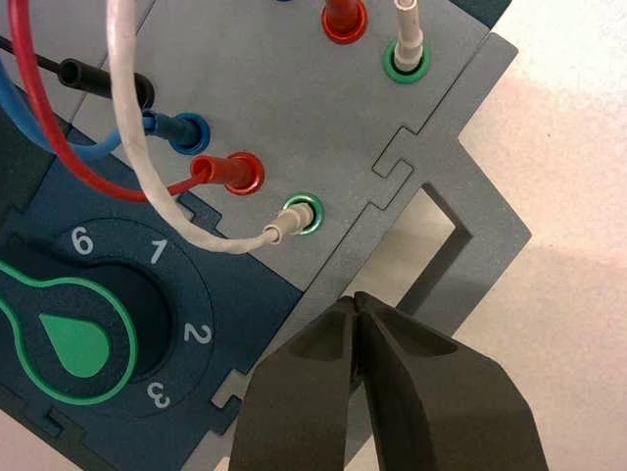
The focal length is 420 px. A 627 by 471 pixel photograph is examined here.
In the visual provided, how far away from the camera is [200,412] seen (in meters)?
0.151

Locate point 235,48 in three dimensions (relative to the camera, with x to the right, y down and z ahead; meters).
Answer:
(-0.024, -0.059, 0.131)

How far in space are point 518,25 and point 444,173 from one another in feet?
0.398

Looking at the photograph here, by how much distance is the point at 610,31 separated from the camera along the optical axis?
0.613ft

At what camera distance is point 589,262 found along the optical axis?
202 mm

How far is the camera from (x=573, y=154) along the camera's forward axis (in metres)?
0.197

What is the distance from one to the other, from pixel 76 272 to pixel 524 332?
0.672 ft

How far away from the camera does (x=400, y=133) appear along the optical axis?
0.126m

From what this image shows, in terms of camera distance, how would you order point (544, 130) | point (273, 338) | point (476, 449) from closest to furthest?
1. point (476, 449)
2. point (273, 338)
3. point (544, 130)

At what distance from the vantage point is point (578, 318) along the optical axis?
0.207m

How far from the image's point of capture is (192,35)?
13.3 centimetres

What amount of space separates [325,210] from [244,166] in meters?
0.029

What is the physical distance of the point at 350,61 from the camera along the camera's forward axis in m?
0.126

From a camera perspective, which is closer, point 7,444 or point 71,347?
point 71,347

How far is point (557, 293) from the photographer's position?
207 millimetres

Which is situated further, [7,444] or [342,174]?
[7,444]

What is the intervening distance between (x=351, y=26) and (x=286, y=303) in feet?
0.291

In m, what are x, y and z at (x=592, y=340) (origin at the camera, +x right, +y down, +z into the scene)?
(0.143, 0.054, 0.207)

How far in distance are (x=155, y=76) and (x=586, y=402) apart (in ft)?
0.823

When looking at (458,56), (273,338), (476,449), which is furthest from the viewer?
(273,338)

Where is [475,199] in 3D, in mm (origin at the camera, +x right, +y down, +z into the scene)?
(49, -11, 125)

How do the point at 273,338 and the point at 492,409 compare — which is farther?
the point at 273,338

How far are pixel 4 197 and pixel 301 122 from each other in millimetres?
111
